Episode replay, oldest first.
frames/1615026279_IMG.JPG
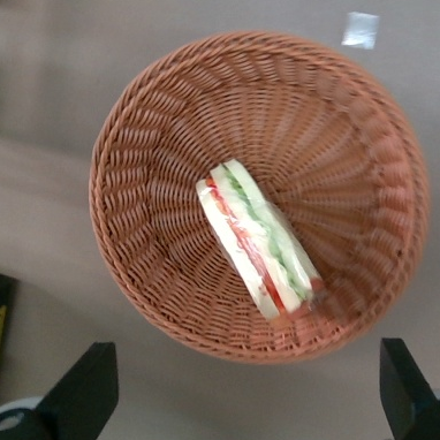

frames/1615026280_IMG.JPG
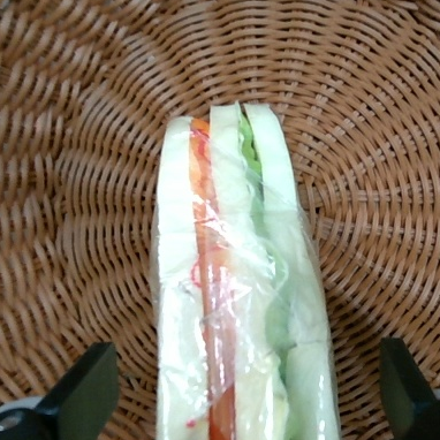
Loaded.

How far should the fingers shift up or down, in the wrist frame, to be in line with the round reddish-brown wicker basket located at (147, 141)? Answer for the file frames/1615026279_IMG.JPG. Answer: Moving 49mm up aligns it.
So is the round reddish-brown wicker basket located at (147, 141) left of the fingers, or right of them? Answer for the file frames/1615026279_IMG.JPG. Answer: left
